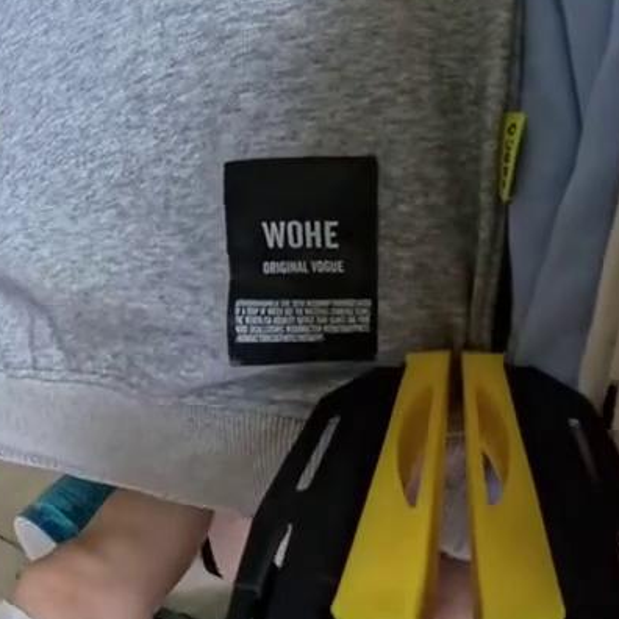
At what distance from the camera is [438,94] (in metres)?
0.152

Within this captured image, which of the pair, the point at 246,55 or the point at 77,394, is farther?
the point at 77,394

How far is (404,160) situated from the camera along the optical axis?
16.4cm

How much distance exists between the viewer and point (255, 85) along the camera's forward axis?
0.175 m

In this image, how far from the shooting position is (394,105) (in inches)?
6.25

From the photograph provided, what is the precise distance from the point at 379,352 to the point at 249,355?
6.2 centimetres

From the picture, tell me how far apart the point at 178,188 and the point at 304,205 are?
0.200 feet

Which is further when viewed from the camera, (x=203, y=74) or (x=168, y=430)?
(x=168, y=430)

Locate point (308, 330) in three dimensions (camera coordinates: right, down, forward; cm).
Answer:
(-0.1, 0.9, 19.8)

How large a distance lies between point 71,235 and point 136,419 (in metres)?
0.105

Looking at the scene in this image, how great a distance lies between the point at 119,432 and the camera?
0.812 ft

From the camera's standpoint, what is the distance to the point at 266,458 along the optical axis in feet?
0.714

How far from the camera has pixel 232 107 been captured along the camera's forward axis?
0.591 ft

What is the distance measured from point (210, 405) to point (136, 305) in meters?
0.062

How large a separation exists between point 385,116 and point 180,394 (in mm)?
165

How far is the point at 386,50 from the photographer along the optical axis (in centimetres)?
15.4

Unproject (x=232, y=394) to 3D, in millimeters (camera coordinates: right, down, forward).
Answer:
(-39, 41, 219)

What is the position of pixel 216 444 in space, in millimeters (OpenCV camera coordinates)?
(-51, 68, 228)

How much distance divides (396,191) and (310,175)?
0.117ft

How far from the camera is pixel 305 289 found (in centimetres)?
19.3
